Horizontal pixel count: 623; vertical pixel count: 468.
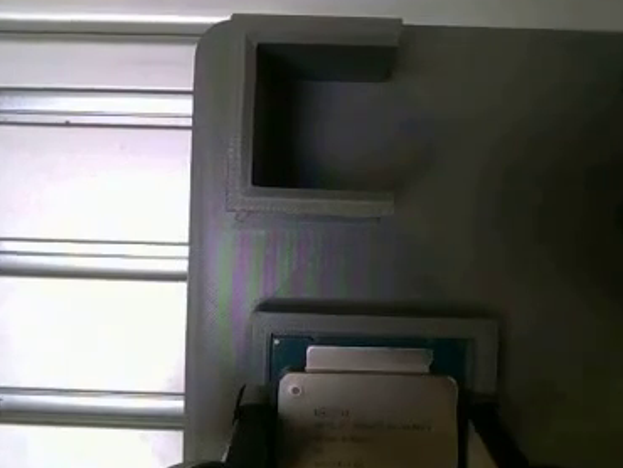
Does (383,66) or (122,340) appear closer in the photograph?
(383,66)

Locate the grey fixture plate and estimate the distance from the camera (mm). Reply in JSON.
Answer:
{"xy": [330, 251], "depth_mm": 166}

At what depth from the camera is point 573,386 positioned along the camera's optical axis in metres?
0.17

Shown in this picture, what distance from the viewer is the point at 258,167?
0.448ft

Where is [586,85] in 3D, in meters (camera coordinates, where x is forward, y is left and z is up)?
(0.165, -0.069, 0.037)

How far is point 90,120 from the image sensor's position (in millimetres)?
175

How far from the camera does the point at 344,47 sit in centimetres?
13.1

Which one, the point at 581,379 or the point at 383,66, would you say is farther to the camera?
the point at 581,379

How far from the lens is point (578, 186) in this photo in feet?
0.54

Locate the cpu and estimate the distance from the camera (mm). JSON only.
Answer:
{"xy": [367, 460], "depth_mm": 155}

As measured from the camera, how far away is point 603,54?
165 millimetres

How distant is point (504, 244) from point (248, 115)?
0.08 m

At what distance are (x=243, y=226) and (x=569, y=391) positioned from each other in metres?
0.09

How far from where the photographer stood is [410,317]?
0.16 metres

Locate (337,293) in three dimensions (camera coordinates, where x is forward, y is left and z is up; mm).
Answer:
(166, -7, -15)

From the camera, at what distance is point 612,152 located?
165mm

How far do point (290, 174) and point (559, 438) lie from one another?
95mm

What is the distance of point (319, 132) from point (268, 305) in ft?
0.15
